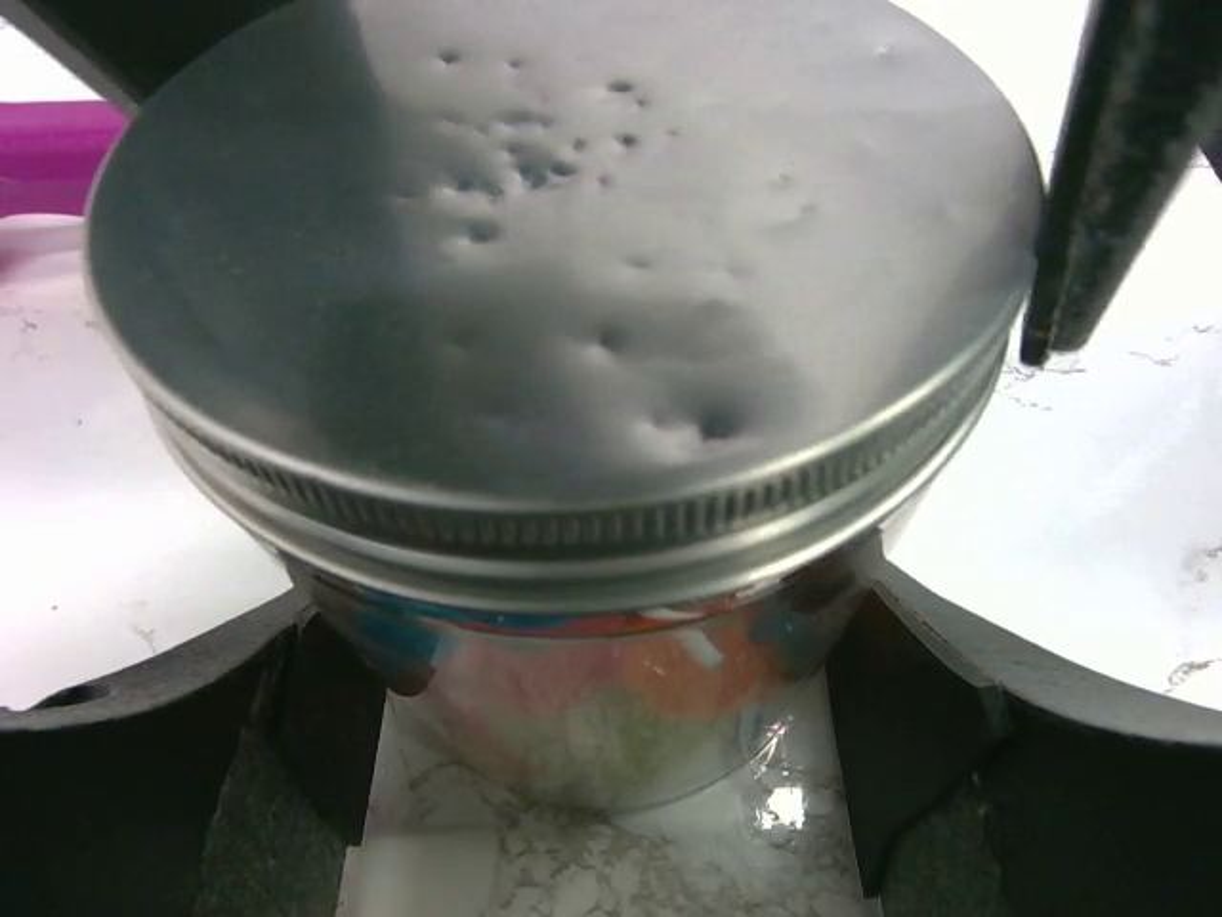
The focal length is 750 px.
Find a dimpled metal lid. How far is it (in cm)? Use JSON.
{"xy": [520, 304], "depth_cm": 5.6}
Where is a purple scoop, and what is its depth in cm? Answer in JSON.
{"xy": [52, 142], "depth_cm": 18.9}
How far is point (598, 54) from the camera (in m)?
0.073
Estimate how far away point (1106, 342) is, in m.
0.168
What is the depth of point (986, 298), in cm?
5.4
